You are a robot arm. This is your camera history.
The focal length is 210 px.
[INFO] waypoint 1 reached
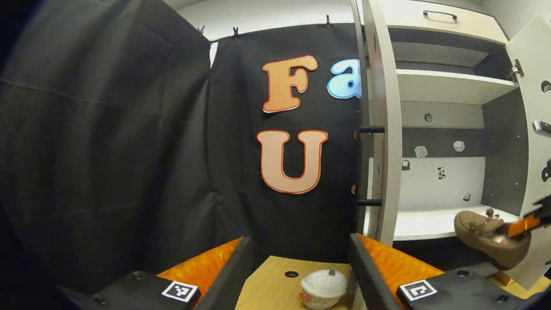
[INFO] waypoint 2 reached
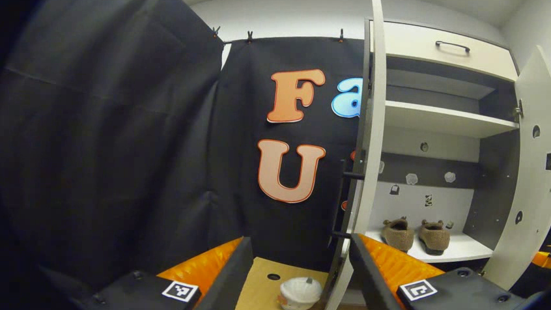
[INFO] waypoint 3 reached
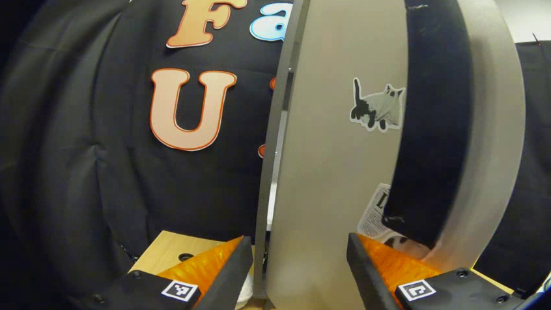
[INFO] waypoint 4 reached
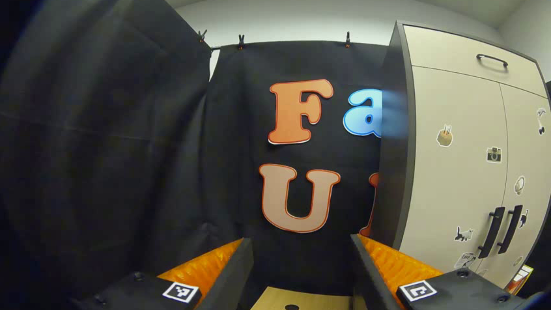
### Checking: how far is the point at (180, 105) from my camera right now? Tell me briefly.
807 mm.

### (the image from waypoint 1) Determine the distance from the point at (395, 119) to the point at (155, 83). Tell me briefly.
About 1090 mm, straight-line.

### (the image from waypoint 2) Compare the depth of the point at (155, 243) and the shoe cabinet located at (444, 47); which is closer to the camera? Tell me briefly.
The shoe cabinet located at (444, 47) is the nearer one.

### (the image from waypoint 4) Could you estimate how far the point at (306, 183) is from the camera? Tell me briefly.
About 871 mm from the camera.

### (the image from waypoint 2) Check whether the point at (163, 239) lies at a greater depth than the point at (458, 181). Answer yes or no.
Yes.

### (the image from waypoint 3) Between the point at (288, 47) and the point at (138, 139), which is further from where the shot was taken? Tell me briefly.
The point at (138, 139).

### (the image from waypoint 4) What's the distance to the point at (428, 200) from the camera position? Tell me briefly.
About 342 mm.

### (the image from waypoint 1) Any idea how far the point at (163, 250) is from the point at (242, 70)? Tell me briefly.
About 1132 mm.

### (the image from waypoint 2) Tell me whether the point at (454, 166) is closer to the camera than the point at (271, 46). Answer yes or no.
Yes.

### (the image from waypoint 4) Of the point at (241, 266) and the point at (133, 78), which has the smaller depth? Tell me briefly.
Should be the point at (241, 266).

